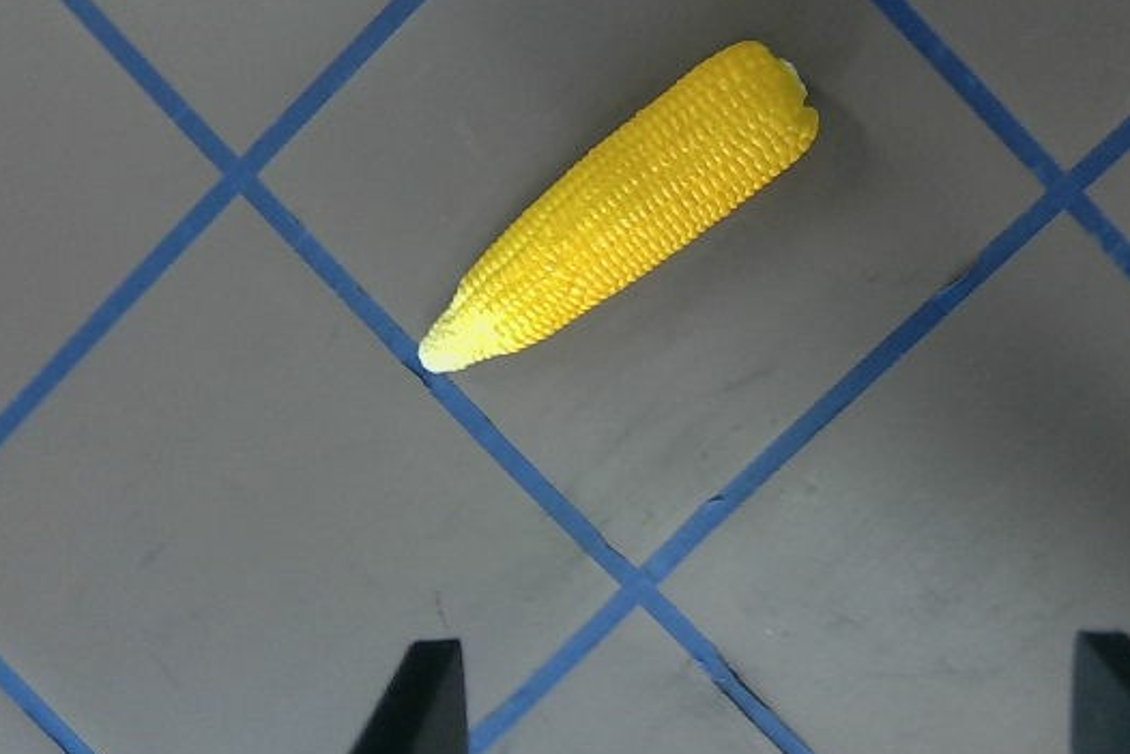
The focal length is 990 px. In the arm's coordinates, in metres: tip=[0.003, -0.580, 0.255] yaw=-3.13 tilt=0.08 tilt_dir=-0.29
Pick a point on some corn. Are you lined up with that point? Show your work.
Corn: at (731, 125)
Going straight down, the gripper lands at: (761, 392)
Offset right in the picture ≈ -0.010 m
Offset up in the picture ≈ 0.104 m
Picture right, in the arm's axes = (cos(yaw), sin(yaw)) = (cos(-3.13), sin(-3.13)) = (-1.000, -0.012)
Picture up, in the arm's axes = (-sin(yaw), cos(yaw)) = (0.012, -1.000)
Move = offset right × picture right + offset up × picture up = -0.010 × (-1.000, -0.012) + 0.104 × (0.012, -1.000) = (0.011, -0.104) m
New position = tip + move = (0.003, -0.580) + (0.011, -0.104) = (0.014, -0.684) m
Distance to move = √(0.011² + (-0.104)²) = 0.105 m
Lined up (within 0.02 m)? 0.105 ≥ 0.02, so no
